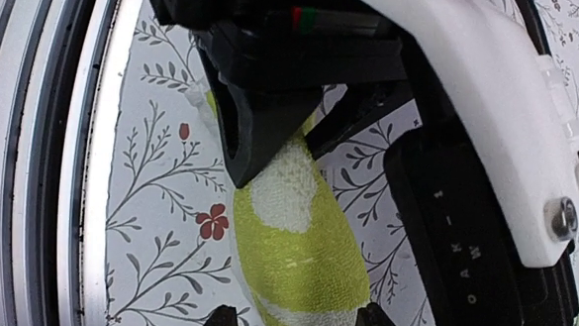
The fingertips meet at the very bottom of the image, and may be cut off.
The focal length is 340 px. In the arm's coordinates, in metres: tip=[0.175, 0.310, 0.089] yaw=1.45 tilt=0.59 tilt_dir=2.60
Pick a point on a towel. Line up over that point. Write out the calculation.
Towel: pixel (301, 272)
Going straight down, the gripper lands at: (277, 290)
Gap right in the picture ≈ 0.008 m
Gap up in the picture ≈ 0.007 m
Picture right, in the arm's axes = (cos(yaw), sin(yaw)) = (cos(1.45), sin(1.45)) = (0.121, 0.993)
Picture up, in the arm's axes = (-sin(yaw), cos(yaw)) = (-0.993, 0.121)
Move = gap right × picture right + gap up × picture up = 0.008 × (0.121, 0.993) + 0.007 × (-0.993, 0.121) = (-0.006, 0.009) m
New position = tip + move = (0.175, 0.310) + (-0.006, 0.009) = (0.169, 0.319) m
Distance to move = √((-0.006)² + 0.009²) = 0.011 m
Already lined up (within 0.02 m)? 0.011 < 0.02, so yes
